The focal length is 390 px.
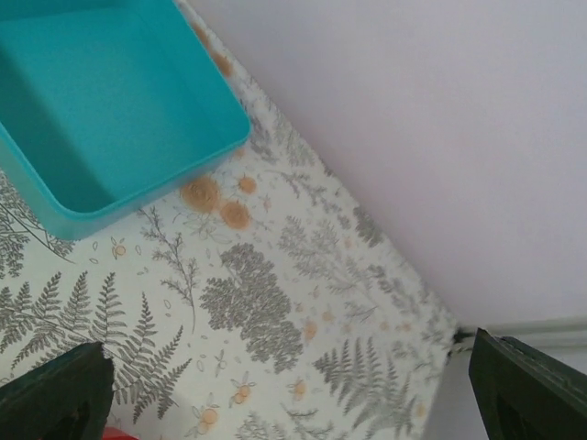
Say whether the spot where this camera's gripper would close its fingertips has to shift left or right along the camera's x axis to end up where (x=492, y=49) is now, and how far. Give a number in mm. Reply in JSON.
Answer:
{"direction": "right", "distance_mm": 162}

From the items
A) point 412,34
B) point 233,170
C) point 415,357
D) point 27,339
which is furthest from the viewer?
point 415,357

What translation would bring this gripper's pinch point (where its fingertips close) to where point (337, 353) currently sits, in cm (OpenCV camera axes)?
(4.6, 10.7, 32.3)

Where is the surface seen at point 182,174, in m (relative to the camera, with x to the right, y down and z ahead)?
(-0.090, -0.037, 0.320)

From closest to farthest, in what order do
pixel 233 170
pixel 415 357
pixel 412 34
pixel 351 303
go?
1. pixel 412 34
2. pixel 233 170
3. pixel 351 303
4. pixel 415 357

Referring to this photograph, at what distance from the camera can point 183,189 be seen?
0.370m

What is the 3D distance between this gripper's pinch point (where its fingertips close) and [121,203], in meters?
0.216

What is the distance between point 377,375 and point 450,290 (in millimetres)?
166

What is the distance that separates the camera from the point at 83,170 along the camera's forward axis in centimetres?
32.1

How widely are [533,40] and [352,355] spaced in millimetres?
335

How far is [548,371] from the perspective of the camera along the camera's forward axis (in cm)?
7.4

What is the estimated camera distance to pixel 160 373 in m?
0.309

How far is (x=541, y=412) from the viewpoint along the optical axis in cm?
7.5

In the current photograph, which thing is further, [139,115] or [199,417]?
[139,115]

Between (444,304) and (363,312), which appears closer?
(363,312)

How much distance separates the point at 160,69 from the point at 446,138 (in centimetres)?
29.1

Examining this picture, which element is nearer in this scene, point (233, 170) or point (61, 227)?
point (61, 227)

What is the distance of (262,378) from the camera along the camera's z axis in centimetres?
36.0

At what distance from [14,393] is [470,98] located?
1.255 ft

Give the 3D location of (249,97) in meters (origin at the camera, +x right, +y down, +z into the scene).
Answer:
(-0.051, -0.140, 0.451)

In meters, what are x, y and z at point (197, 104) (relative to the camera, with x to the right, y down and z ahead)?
(-0.096, -0.116, 0.394)

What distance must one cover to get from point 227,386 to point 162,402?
0.057m

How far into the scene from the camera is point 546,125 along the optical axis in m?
0.338

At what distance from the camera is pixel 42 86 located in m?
0.322

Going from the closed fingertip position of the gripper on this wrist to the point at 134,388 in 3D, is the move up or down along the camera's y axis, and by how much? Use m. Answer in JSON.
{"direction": "down", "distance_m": 0.093}

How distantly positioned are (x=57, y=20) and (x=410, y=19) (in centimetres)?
30.8

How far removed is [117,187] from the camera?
332 mm
